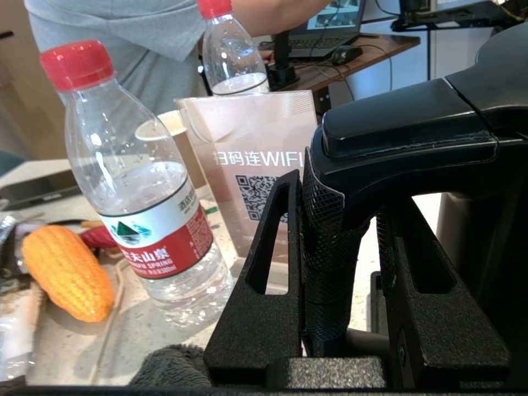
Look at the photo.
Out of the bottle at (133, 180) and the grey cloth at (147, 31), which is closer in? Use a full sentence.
Of the bottle at (133, 180) and the grey cloth at (147, 31), the one in front from the camera's view is the bottle.

